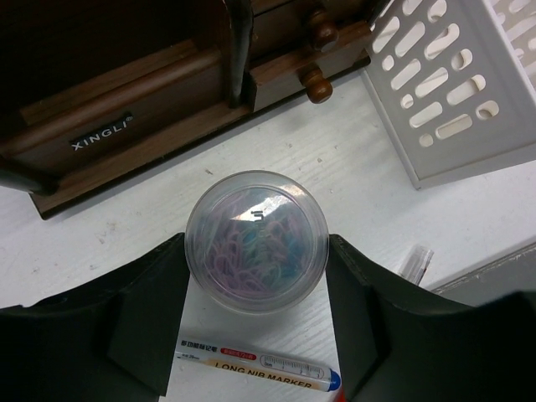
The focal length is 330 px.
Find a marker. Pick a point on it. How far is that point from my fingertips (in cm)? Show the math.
Where the fingertips would meet: at (257, 241), depth ≈ 14.9 cm
Marker: at (263, 364), depth ≈ 16.8 cm
Forward = object depth - fingertip depth = 16.8 - 14.9 = 1.9 cm
Right of the fingertips ≈ 0.2 cm
Down from the fingertips ≈ 6.6 cm
Straight-line distance = √(forward² + right² + down²) = √(1.9² + 0.2² + 6.6²) = 6.9 cm
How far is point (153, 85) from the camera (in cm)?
13.3
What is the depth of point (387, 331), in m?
0.071
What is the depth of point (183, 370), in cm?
17.0
